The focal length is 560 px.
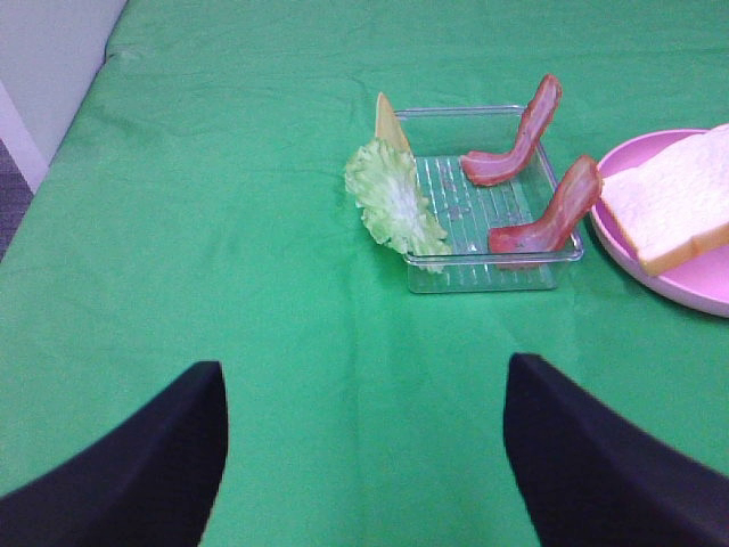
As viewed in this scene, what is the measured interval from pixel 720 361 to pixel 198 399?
42.6 cm

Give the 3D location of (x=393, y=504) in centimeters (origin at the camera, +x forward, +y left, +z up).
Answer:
(34.3, -1.9, -15.5)

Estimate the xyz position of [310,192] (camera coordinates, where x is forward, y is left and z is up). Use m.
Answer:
(0.531, 0.049, 0.053)

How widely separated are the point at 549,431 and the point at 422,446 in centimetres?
28.6

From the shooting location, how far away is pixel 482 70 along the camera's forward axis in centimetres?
67.7

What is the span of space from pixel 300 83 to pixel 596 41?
38.2 cm

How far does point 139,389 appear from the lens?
0.396 meters

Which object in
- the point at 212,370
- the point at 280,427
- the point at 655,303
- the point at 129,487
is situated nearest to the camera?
the point at 129,487

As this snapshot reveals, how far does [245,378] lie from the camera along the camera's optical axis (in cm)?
40.0

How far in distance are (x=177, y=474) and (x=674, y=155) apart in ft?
1.660

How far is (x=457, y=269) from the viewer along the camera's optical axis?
460mm

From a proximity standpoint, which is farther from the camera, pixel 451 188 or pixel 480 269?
pixel 451 188

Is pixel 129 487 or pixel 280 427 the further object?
pixel 280 427

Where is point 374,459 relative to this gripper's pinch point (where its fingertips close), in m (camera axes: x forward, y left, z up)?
(0.240, -0.008, -0.103)

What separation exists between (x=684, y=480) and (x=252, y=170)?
514 millimetres

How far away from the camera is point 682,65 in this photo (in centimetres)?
68.3

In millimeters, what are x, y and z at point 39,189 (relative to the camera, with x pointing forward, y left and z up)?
(534, 303, 55)

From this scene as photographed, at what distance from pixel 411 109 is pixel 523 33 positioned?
0.292 metres

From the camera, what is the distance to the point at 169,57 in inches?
27.35

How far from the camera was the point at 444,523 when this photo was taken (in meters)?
0.336

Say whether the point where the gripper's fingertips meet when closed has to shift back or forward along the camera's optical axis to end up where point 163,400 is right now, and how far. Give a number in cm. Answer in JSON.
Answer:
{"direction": "back", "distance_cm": 2.3}

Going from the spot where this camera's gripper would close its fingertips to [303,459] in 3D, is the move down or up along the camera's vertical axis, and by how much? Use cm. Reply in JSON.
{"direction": "down", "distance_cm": 10.3}

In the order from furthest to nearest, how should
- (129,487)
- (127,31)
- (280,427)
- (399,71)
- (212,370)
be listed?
1. (127,31)
2. (399,71)
3. (280,427)
4. (212,370)
5. (129,487)

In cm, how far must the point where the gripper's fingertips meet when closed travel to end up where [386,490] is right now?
25.6

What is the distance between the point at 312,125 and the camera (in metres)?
0.601

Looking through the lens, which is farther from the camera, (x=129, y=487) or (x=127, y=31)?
(x=127, y=31)

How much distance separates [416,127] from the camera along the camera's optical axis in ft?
1.809
